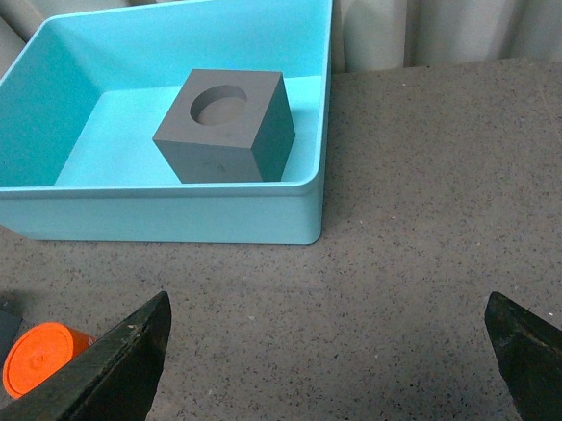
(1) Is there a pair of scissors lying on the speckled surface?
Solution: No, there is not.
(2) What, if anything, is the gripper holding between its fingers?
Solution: Nothing
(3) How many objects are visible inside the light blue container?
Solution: One object
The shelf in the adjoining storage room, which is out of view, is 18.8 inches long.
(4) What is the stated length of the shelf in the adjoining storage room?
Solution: The shelf is stated to be 18.8 inches long.
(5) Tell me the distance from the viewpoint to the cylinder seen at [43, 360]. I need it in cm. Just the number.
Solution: 23
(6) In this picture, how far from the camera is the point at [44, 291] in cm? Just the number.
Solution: 36
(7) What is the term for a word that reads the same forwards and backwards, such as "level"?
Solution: Such a word is called a palindrome.
